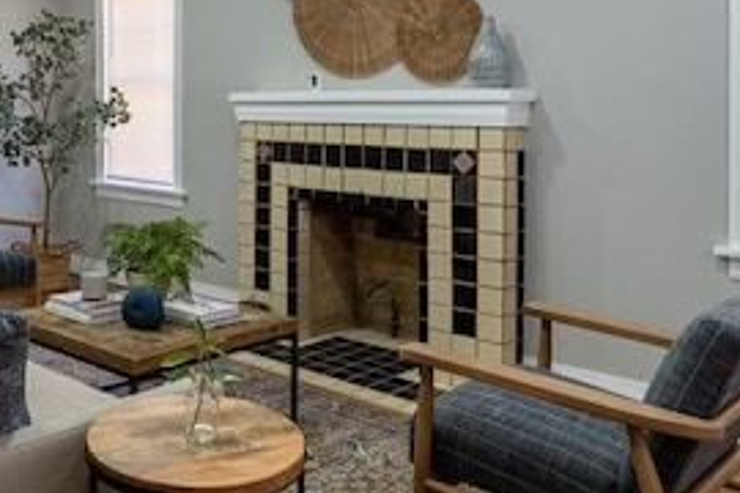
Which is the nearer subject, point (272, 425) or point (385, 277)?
point (272, 425)

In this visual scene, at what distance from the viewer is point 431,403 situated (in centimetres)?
234

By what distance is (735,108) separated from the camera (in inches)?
136

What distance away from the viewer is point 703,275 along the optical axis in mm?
3640

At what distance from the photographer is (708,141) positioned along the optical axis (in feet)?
11.6

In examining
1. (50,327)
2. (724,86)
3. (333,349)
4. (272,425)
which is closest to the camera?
(272,425)

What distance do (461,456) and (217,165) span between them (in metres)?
3.15

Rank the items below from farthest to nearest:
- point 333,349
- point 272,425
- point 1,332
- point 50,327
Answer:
point 333,349, point 50,327, point 272,425, point 1,332

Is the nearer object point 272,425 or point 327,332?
point 272,425

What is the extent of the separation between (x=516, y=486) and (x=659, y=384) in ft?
1.37

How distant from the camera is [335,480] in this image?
2975 mm

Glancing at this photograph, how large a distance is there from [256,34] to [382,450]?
101 inches

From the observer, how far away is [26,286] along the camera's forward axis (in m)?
4.56

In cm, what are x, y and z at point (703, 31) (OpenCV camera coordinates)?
(123, -84, 348)

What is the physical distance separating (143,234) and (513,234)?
173cm

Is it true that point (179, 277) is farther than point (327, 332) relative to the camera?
No

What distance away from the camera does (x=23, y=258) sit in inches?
178

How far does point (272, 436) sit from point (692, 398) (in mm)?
899

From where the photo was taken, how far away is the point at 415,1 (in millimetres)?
4127

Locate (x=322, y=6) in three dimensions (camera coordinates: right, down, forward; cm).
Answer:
(-26, -129, 444)

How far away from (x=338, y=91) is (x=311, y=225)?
0.74 meters

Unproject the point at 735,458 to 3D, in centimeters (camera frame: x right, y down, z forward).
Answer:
(85, 49, 241)

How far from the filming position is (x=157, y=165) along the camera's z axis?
17.9ft
